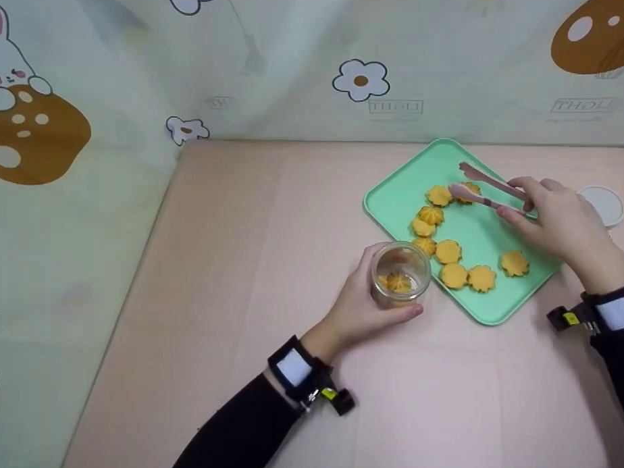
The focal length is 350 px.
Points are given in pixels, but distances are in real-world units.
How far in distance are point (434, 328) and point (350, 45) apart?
417 millimetres

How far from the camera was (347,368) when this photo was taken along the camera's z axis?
1.695ft

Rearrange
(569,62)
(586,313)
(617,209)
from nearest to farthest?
(586,313) < (569,62) < (617,209)

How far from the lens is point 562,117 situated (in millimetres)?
527

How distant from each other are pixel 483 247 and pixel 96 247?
62.4cm

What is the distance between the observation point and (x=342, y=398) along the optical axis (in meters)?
0.474

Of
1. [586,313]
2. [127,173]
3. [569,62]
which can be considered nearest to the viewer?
[586,313]

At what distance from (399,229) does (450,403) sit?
0.900ft

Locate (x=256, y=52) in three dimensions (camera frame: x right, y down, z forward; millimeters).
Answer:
(-79, -265, 528)

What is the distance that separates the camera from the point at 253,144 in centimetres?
74.1

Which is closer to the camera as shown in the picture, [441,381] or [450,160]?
[441,381]

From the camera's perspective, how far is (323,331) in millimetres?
492

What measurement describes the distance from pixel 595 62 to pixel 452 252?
0.323m

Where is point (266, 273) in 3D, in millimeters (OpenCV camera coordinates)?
(-74, 66, 606)

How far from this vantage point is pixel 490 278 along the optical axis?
0.514m

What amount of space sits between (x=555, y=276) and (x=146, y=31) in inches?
27.44

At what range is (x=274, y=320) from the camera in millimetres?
574

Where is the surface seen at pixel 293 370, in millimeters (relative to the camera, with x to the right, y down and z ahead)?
(-23, 176, 465)

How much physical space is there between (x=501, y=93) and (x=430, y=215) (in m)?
0.219

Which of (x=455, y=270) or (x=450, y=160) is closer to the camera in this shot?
(x=455, y=270)

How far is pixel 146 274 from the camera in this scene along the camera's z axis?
645 mm

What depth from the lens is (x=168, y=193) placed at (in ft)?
2.357

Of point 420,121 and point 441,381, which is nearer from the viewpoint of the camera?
point 441,381
